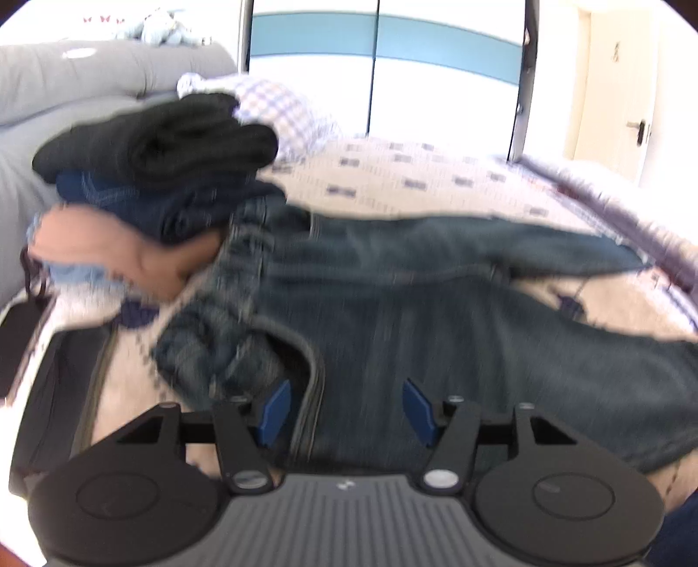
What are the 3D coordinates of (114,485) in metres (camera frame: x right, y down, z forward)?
(-0.048, 0.037, 0.047)

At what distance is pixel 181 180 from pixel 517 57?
2.08m

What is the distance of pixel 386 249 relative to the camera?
0.36 meters

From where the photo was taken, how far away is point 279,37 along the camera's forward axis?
4.523 feet

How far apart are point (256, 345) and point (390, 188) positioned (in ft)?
1.80

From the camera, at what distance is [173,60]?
1.995 ft

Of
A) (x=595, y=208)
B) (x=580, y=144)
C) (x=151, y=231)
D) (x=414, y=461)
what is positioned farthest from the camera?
(x=580, y=144)

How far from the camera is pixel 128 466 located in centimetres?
5.4

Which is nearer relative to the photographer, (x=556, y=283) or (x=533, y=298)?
(x=533, y=298)

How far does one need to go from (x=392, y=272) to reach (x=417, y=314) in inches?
2.51

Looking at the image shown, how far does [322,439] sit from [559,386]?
0.18 meters

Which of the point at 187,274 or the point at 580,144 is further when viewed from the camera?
the point at 580,144

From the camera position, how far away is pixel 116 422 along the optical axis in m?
0.17

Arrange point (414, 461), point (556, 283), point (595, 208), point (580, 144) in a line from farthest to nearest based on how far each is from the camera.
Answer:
1. point (580, 144)
2. point (595, 208)
3. point (556, 283)
4. point (414, 461)

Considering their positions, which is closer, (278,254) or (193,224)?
(193,224)

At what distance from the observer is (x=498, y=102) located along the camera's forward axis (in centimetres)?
150.2

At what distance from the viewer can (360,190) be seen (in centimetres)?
61.2

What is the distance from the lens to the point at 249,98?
71.8cm

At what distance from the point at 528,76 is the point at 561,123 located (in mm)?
1030

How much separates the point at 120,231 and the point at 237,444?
11.31 inches

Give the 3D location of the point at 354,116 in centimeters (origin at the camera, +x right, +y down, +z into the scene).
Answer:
(5.2, -110.0, 166.0)

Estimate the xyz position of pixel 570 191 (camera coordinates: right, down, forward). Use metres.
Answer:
(0.807, -0.414, 0.913)

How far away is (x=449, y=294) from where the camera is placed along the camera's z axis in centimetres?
26.8
